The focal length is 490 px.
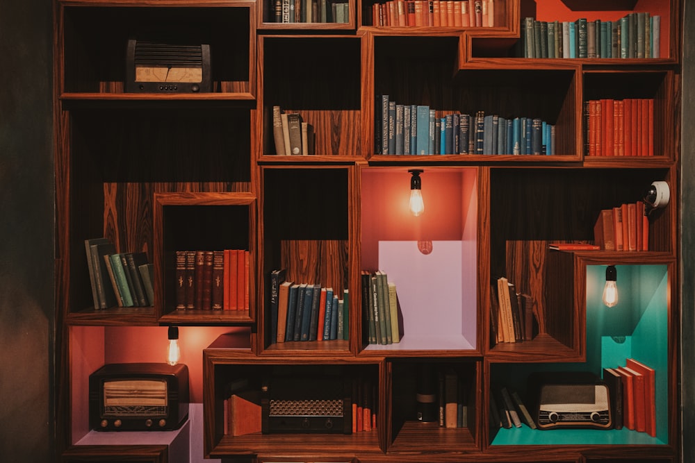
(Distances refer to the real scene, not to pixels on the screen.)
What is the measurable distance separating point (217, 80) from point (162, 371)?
1.35 meters

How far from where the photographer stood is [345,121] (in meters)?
2.33

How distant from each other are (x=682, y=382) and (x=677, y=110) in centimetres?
113

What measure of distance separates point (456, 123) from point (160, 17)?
4.46ft

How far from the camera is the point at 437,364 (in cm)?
232

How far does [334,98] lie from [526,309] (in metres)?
1.31

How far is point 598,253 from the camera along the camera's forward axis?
204 cm

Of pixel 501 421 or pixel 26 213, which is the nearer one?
pixel 26 213

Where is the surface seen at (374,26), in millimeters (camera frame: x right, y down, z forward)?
(111, -854, 2055)

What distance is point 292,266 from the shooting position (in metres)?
2.35

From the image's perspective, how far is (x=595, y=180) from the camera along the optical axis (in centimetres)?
235

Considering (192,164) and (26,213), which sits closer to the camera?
(26,213)

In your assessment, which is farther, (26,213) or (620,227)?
(620,227)

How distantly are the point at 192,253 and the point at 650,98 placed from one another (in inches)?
82.8

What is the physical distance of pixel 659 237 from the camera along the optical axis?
2104 mm

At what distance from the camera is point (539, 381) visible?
2.21m

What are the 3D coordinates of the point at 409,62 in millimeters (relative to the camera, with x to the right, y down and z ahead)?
(290, -796, 2332)

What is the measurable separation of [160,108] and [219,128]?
0.32 meters

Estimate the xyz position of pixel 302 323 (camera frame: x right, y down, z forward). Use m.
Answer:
(-0.19, 0.40, 2.15)

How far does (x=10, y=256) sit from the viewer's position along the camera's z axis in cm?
172

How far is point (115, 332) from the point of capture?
2363mm
